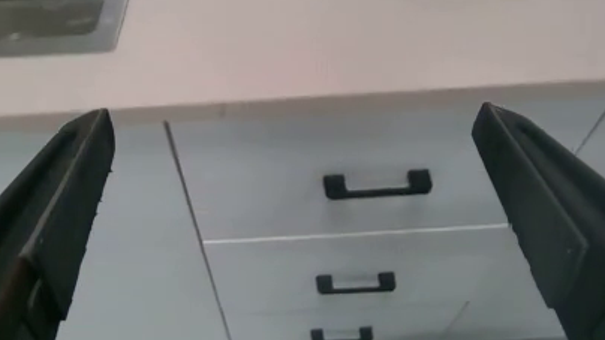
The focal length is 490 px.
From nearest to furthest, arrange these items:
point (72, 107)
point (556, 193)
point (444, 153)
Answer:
point (556, 193) → point (72, 107) → point (444, 153)

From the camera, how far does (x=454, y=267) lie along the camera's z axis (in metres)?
0.68

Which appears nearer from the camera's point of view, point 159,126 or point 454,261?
point 159,126

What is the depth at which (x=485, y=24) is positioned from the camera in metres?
0.43

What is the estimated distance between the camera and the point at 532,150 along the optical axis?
0.11m

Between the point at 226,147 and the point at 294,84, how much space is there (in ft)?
0.30

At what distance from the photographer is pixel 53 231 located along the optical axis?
88 mm

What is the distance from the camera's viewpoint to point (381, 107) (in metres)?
0.39

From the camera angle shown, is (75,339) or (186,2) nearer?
(186,2)

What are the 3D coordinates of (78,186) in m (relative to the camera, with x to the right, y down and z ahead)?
(-0.048, 0.004, 0.102)

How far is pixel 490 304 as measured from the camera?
0.81m

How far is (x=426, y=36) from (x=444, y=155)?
0.12 m

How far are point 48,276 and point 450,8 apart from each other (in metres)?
0.44

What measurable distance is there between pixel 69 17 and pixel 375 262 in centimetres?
58.1

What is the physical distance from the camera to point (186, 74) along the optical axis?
38.1cm

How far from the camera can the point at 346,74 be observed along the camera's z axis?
38.7cm

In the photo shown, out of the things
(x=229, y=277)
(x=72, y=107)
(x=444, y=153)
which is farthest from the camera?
(x=229, y=277)

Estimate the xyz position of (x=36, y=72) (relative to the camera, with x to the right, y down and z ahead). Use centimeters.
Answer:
(-21.6, -7.9, 37.7)

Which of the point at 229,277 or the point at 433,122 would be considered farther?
the point at 229,277

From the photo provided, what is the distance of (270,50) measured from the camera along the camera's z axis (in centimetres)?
40.2

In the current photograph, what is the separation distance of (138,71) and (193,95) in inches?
2.18

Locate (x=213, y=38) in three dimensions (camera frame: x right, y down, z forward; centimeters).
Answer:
(-7.7, -11.2, 41.0)

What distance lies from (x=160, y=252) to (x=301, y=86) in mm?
306
